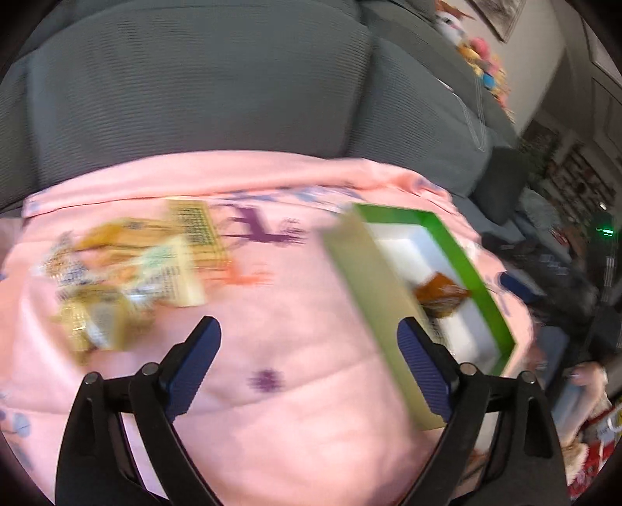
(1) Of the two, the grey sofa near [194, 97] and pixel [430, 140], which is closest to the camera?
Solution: That would be the grey sofa near [194, 97].
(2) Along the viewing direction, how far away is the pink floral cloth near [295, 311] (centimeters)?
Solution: It's about 24.5cm away.
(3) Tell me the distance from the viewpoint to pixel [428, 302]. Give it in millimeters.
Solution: Approximately 289mm.
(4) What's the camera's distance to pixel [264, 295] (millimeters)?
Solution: Its depth is about 246mm.
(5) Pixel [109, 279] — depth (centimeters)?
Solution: Roughly 17.1cm from the viewpoint.
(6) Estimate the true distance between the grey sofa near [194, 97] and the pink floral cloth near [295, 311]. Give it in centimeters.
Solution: Just about 32.9cm.
